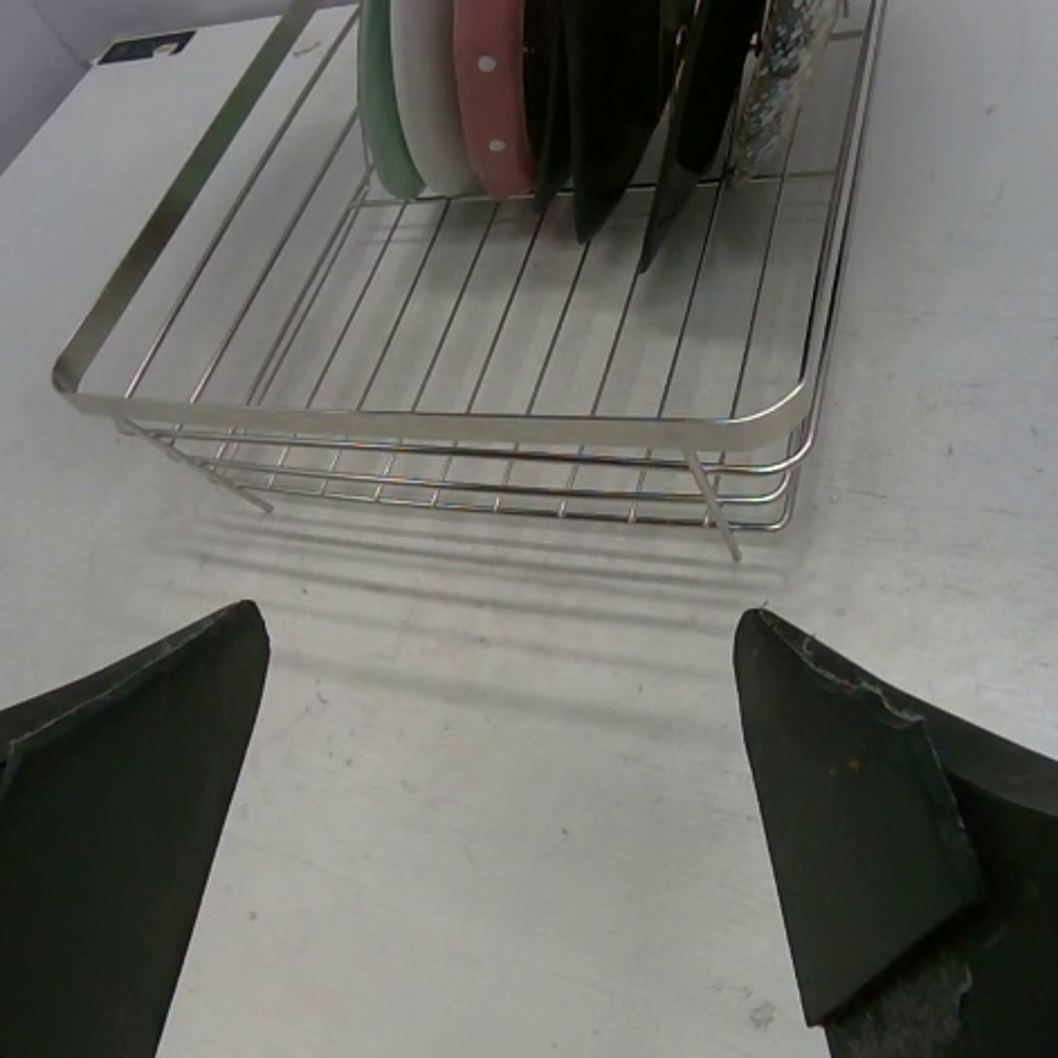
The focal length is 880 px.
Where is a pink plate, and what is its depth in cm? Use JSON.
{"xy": [493, 19], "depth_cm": 35.1}
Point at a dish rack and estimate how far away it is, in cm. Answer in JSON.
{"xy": [306, 333], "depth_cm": 50.4}
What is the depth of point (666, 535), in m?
0.361
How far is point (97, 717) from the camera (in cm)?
9.4
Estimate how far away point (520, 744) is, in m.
0.335
